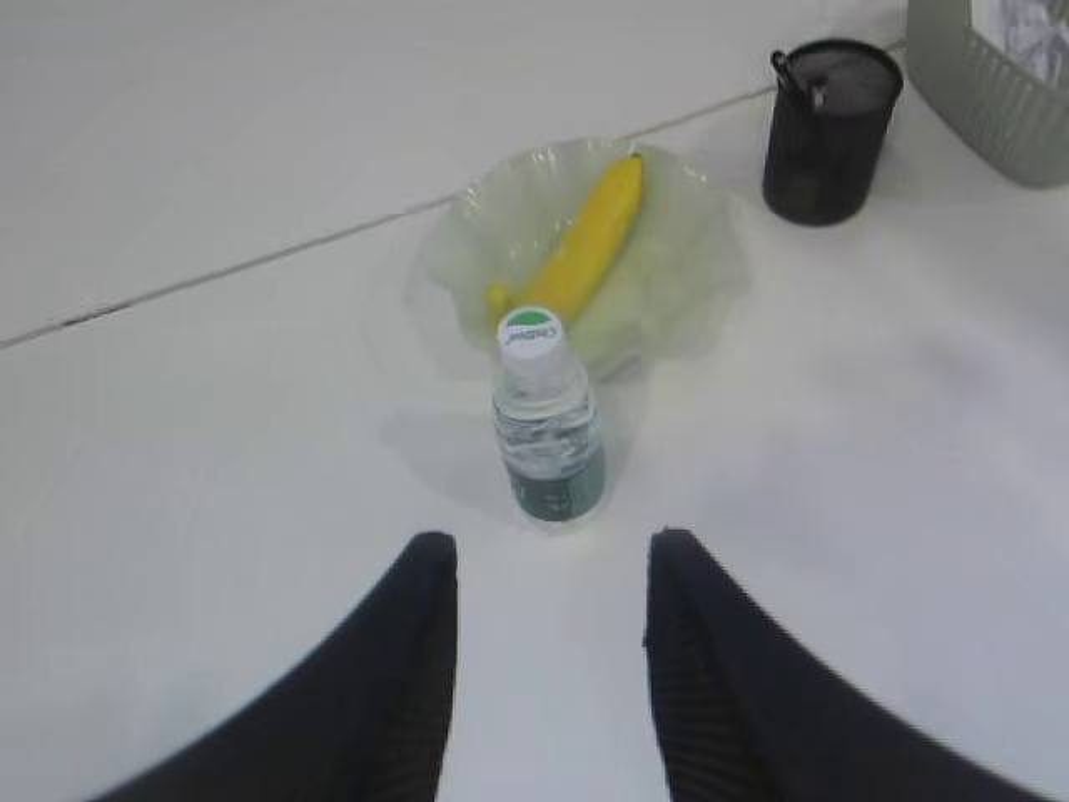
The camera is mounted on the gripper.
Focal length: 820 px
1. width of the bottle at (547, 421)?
The real-world width of the bottle at (547, 421) is close to 5.3 centimeters.
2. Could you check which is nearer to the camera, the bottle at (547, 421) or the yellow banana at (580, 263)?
Checking the bottle at (547, 421) against the yellow banana at (580, 263), the one with less depth is the bottle.
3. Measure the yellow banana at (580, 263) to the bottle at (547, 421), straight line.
distance from the yellow banana at (580, 263) to the bottle at (547, 421) is roughly 20.0 centimeters
